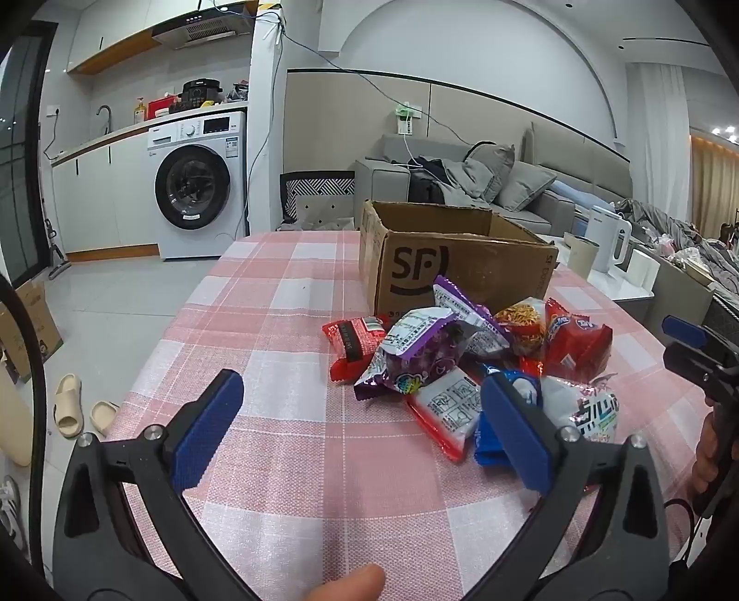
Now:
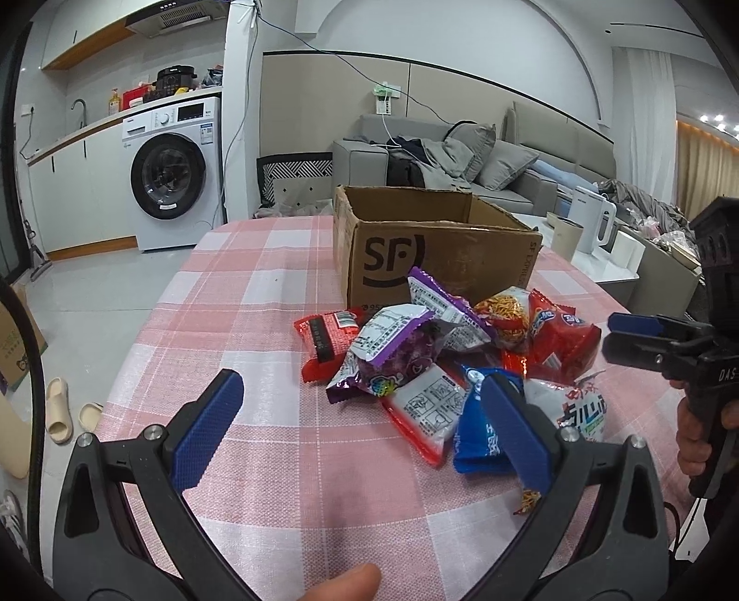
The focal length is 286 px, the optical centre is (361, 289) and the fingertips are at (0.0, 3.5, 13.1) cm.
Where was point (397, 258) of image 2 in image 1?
[423, 268]
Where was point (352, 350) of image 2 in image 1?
[382, 347]
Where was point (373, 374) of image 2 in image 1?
[400, 372]
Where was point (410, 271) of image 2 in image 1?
[435, 280]
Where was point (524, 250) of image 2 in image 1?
[541, 263]
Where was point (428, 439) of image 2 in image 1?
[450, 435]
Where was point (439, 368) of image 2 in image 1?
[460, 370]
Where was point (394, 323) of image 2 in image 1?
[422, 322]
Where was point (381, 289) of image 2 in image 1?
[407, 297]
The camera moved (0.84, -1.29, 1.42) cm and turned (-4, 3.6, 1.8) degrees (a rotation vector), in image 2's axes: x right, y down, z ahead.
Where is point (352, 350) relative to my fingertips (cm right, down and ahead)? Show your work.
In image 1: (382, 347)
Lens distortion: small
With the camera's turn undone = (382, 347) rotated by (4, -3.6, -1.8) degrees = (365, 326)
Shift in y = 326 − 350 = -24 px
Pixels from centre = 326 − 289 = 37 px
Depth = (focal length × move down − pixels from centre × move ahead) / shift = (286 × (-1.29) − 37 × 1.42) / (-24) = (-368.94 − 52.54) / (-24) = -421.48 / (-24) = 17.6 cm
Right of the camera = (x − centre x) × depth / focal length = (352 − 361) × 17.6 / 286 = -0.6 cm
Down from the camera = (y − centre y) × depth / focal length = (350 − 289) × 17.6 / 286 = 3.8 cm
Offset = (right, down, depth) − fingertips = (-0.6, 3.8, 17.6) − (0.0, 3.5, 13.1) = (-0.6, 0.3, 4.5) cm
Between the fingers? no
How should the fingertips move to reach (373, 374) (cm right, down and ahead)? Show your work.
In image 1: (400, 372)
Lens distortion: small
With the camera's turn undone = (400, 372) rotated by (4, -3.6, -1.8) degrees = (384, 349)
Shift in y = 349 − 374 = -25 px
Pixels from centre = 349 − 289 = 60 px
Depth = (focal length × move down − pixels from centre × move ahead) / shift = (286 × (-1.29) − 60 × 1.42) / (-25) = (-368.94 − 85.2) / (-25) = -454.14 / (-25) = 18.2 cm
Right of the camera ≈ 0.8 cm
Down from the camera ≈ 5.6 cm
Offset = (right, down, depth) − fingertips = (0.8, 5.6, 18.2) − (0.0, 3.5, 13.1) = (0.8, 2.1, 5.1) cm
Between the fingers? no
